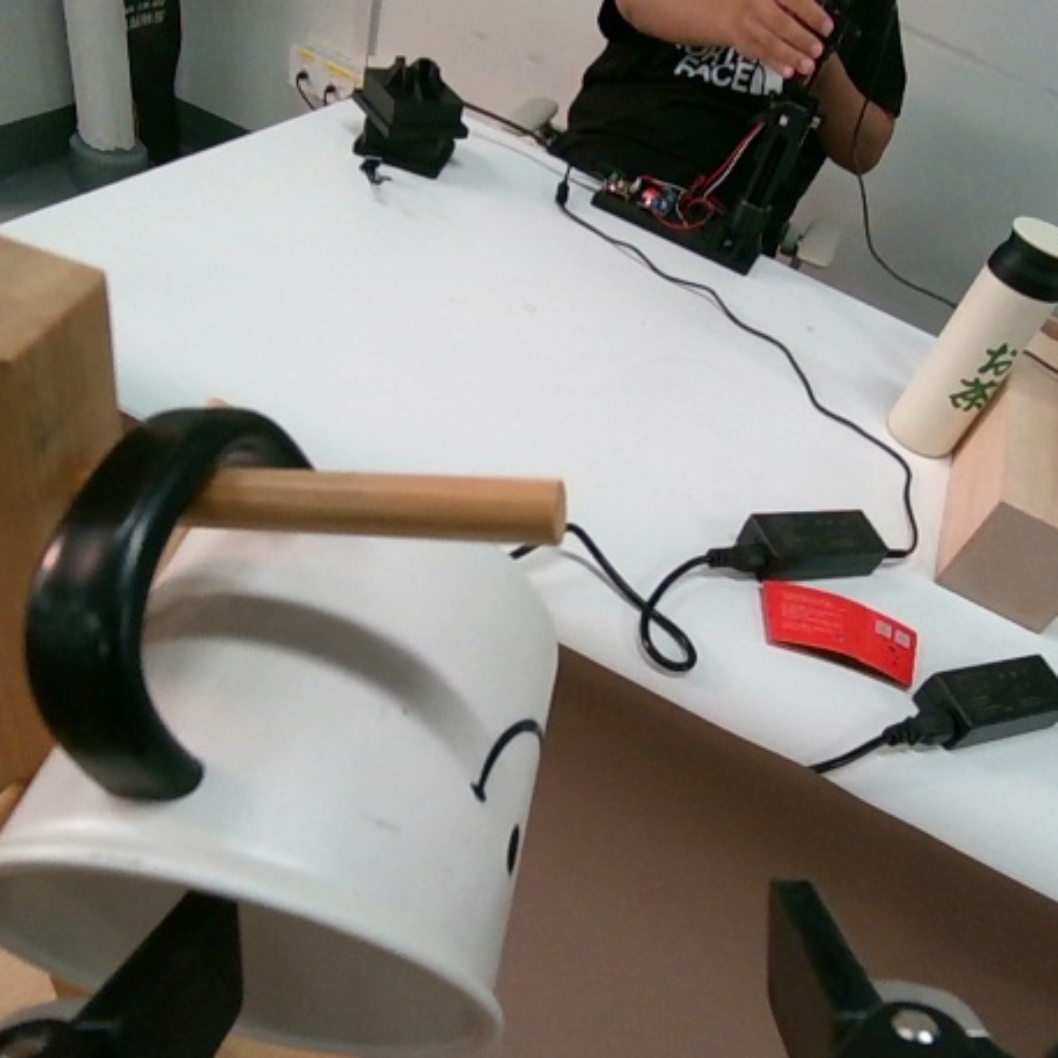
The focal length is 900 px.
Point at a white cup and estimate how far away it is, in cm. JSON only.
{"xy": [355, 684], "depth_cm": 15.0}
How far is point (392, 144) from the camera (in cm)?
92.9
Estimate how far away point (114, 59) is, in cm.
185.1
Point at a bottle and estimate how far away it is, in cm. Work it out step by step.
Pixel: (1024, 278)
Edge pixels: (952, 316), (1015, 359)
Size in pixels = sqrt((1015 - 952)**2 + (359 - 316)**2) = 76 px
Physical size ~ 6.5 cm
Distance = focal length * physical size / size in pixels = 900 * 6.5 / 76 = 77.0 cm
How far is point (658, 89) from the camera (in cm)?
136.9
